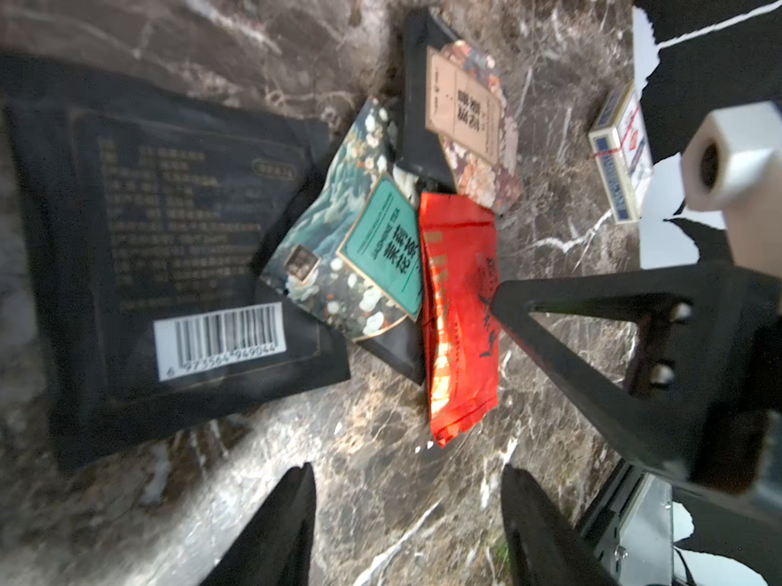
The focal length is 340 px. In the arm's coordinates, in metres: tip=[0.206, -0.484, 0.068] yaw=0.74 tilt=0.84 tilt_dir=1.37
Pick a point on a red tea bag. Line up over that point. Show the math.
Red tea bag: pixel (457, 224)
Spot straight below the gripper: (333, 430)
Error right in the image ~ 0.054 m
Error up in the image ~ 0.078 m
Image right, in the arm's axes = (cos(yaw), sin(yaw)) = (cos(0.74), sin(0.74)) = (0.738, 0.674)
Image up, in the arm's axes = (-sin(yaw), cos(yaw)) = (-0.674, 0.738)
Move = error right * image right + error up * image up = 0.054 * (0.738, 0.674) + 0.078 * (-0.674, 0.738) = (-0.013, 0.094) m
Target = tip + move = (0.206, -0.484) + (-0.013, 0.094) = (0.193, -0.390) m
Length of the move = sqrt((-0.013)**2 + 0.094**2) = 0.095 m
Lined up to begin with (within 0.02 m)? 0.095 >= 0.02, so no
